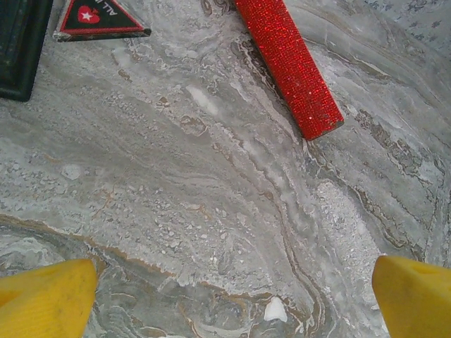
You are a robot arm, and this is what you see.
1. With the red glittery tube as reference, answer right or left: where is the small red-and-black triangle in the image?
left
2. Is 10 cm of forward travel enough to carry the fingertips beyond the point where they line up with the red glittery tube? True or false?
false
3. Quick question: up or down in the image to get the gripper closer to the small red-and-black triangle?
up
4. With a forward move of 30 cm, do the fingertips end up short of where they'd be level with the small red-and-black triangle? True or false?
false
